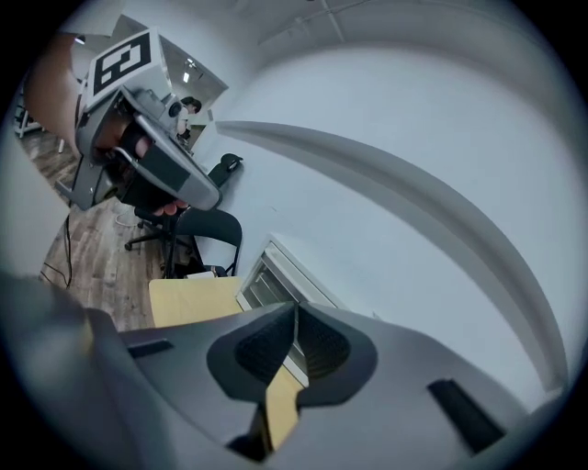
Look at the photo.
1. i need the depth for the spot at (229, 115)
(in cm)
Close to 143.1 centimetres.
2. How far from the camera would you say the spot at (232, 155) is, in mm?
It's about 1110 millimetres away.
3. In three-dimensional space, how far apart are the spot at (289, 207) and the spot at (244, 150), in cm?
Around 94.0 centimetres.
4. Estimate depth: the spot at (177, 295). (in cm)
The spot at (177, 295) sits about 29.7 centimetres away.
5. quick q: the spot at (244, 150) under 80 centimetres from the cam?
no
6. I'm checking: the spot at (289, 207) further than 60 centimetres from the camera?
yes
